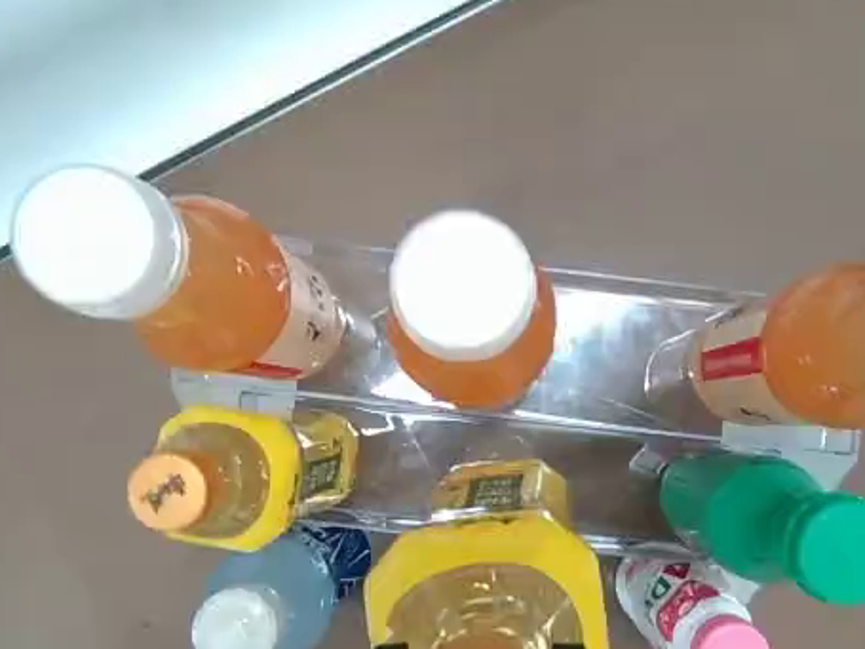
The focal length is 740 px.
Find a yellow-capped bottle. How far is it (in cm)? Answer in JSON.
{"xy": [225, 480], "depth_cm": 28.0}
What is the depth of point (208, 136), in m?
0.569
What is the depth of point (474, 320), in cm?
19.6
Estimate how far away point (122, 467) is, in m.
0.568
